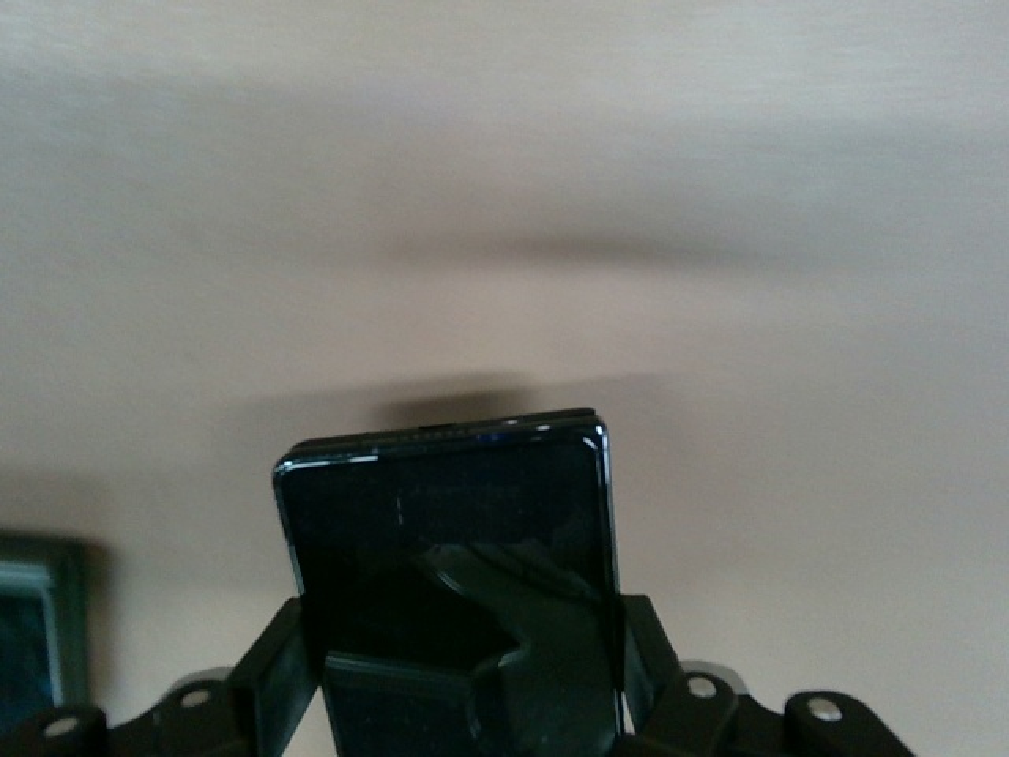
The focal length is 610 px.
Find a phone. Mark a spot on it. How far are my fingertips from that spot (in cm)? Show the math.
Where the fingertips would meet: pixel (471, 616), depth ≈ 16.4 cm
Phone: pixel (453, 555), depth ≈ 13.3 cm
Forward = object depth - fingertip depth = 13.3 - 16.4 = -3.1 cm
Right of the fingertips ≈ -0.2 cm
Down from the fingertips ≈ -2.5 cm
Straight-line distance = sqrt(forward^2 + right^2 + down^2) = sqrt((-3.1)^2 + (-0.2)^2 + (-2.5)^2) = 4.0 cm
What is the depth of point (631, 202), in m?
0.143
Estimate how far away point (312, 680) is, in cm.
14.9
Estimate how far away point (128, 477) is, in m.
0.158
